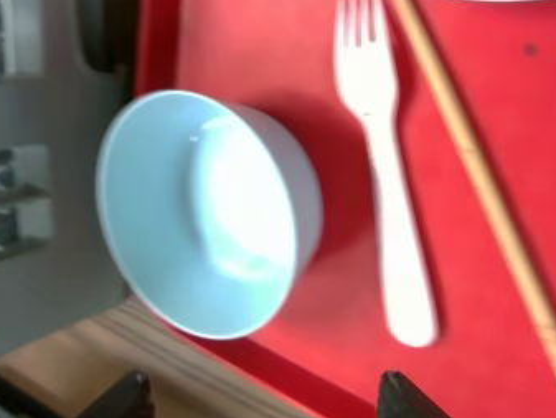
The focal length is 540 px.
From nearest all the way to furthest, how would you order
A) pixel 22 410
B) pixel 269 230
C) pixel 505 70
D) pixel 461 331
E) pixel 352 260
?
pixel 505 70, pixel 461 331, pixel 352 260, pixel 269 230, pixel 22 410

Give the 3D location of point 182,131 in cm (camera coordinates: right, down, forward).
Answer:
(-5.0, -4.1, 27.8)

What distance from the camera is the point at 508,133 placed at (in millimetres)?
208

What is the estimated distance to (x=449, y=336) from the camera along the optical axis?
0.24 metres

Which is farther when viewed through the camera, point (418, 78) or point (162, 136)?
point (162, 136)

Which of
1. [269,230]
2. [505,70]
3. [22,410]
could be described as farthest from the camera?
[22,410]

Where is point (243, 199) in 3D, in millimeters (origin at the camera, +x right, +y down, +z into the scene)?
(-19, -5, 287)

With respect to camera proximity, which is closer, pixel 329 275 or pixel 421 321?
pixel 421 321

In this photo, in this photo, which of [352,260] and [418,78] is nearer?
[418,78]

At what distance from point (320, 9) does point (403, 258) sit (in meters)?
0.12

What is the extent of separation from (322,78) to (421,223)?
0.08 metres

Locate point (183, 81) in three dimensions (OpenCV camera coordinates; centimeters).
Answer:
(-5.1, -6.9, 28.7)

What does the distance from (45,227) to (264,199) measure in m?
0.13

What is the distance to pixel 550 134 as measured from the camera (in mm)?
200

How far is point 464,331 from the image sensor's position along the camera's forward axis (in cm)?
23.9

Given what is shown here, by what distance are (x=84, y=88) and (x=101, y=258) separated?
0.366ft

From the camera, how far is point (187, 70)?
0.28 meters

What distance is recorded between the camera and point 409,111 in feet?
0.74

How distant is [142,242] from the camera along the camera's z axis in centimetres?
28.7

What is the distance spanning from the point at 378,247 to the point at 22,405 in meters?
0.41

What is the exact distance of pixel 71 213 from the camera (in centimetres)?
31.4

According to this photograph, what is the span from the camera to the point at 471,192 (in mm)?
221

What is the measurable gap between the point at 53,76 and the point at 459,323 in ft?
0.77
